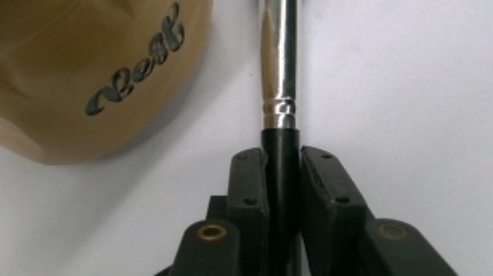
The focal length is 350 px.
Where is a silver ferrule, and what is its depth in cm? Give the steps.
Pixel: (280, 0)
Edge pixels: (260, 57), (297, 57)
Size in the image = 297 − 260 = 37 px
Physical size ≈ 1.0 cm
Distance from the camera = focal length × physical size ÷ size in the image = 350 × 1.0 ÷ 37 = 9.5 cm
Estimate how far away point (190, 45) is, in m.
0.10
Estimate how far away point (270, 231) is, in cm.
9.0
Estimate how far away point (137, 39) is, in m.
0.08
